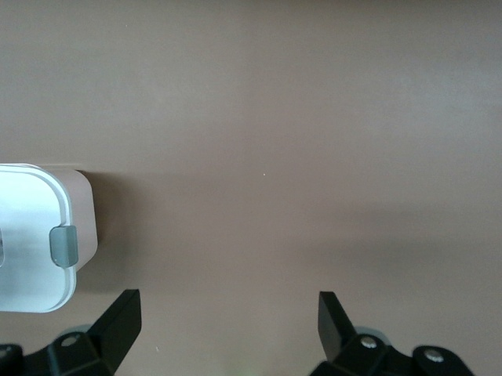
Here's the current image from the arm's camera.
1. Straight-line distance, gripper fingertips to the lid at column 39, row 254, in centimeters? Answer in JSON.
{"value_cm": 44.8}
